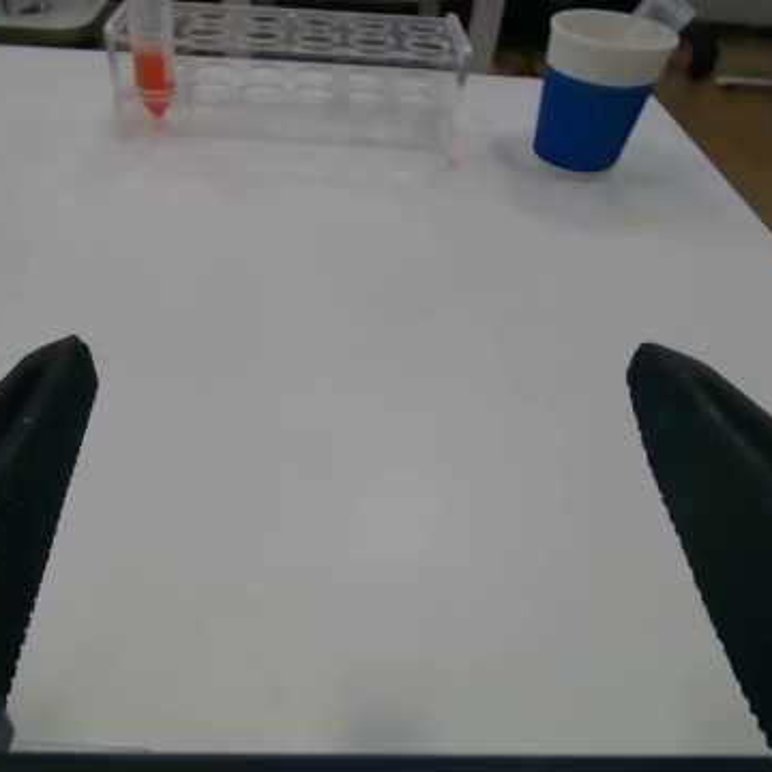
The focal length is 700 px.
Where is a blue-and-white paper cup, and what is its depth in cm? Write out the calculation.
Pixel: (612, 46)
Endpoints: (543, 84), (647, 99)
Size in pixels = √((647 - 543)² + (99 - 84)²) = 105 px
True size ≈ 6.6 cm
Distance = focal length × true size / size in pixels = 700 × 6.6 / 105 = 44.0 cm
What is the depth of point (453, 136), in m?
0.503
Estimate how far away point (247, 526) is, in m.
0.270
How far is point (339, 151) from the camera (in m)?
0.502
